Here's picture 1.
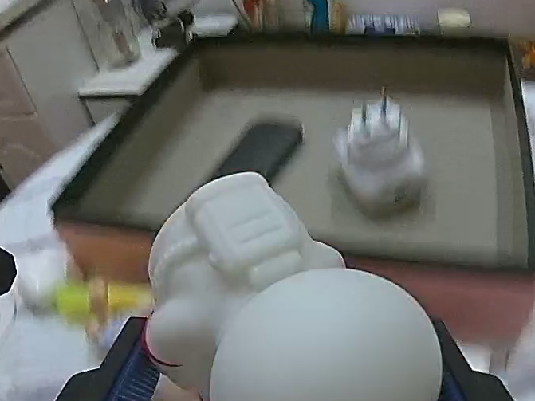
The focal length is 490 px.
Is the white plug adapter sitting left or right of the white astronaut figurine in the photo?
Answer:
right
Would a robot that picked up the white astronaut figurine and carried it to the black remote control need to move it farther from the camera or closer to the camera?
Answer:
farther
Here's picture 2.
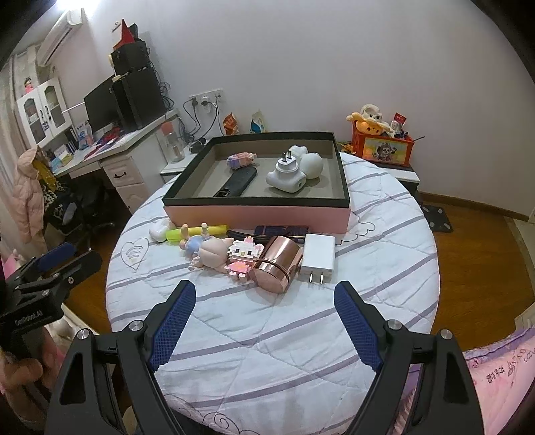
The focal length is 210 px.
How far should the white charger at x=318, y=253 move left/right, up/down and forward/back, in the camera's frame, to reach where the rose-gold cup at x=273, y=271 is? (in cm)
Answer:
5.5 cm left / 1.5 cm down / 2.8 cm back
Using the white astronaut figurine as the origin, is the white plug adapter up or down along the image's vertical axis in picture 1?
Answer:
up
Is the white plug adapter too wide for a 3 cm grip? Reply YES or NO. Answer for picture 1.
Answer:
YES
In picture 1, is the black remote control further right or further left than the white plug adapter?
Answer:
left
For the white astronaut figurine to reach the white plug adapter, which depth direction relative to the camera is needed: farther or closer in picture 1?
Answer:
farther
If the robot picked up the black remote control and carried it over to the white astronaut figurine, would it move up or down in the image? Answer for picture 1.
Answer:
down
